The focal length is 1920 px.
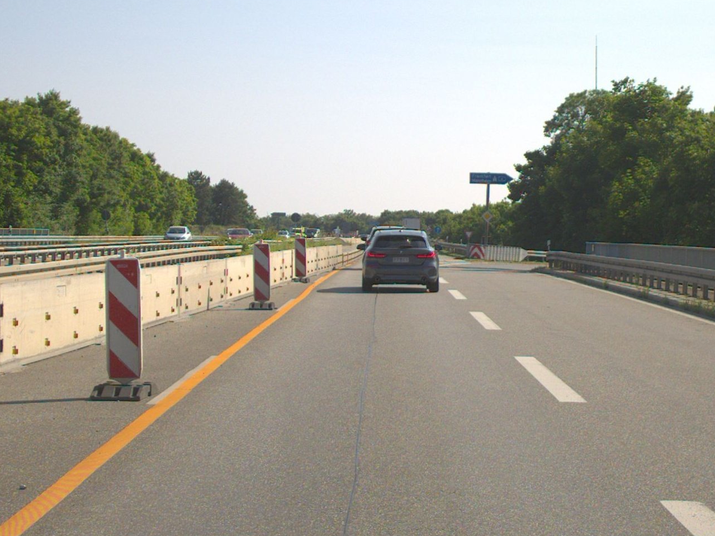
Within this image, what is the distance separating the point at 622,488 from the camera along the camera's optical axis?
443 inches

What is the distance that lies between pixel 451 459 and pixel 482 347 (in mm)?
11723

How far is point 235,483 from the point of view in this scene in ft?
37.1

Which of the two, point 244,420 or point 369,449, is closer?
point 369,449

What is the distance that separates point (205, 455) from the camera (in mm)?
12416

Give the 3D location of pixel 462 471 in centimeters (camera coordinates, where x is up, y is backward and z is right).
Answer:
(-126, -1192, 65)

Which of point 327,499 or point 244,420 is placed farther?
point 244,420

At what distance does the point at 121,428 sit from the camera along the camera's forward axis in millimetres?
14102

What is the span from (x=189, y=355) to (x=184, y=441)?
869 cm

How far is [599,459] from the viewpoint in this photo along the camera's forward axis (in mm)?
12629

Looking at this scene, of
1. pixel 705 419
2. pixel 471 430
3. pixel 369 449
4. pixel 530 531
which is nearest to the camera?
pixel 530 531

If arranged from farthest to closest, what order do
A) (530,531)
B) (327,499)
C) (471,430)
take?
(471,430) > (327,499) > (530,531)

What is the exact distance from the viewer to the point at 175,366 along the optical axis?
65.3 feet

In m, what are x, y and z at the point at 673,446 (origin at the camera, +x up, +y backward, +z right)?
(-1.25, -13.45, 2.22)

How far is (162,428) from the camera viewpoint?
14028mm

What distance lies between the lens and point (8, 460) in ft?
39.8

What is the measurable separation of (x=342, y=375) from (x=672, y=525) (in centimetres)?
940

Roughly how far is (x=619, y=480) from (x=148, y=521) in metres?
3.17

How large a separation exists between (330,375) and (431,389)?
66.4 inches

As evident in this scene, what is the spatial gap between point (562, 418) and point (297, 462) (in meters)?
3.79

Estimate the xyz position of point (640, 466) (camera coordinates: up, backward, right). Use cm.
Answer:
(-127, -1225, 182)

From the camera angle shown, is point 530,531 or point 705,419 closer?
point 530,531

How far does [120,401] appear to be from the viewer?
16.2 m
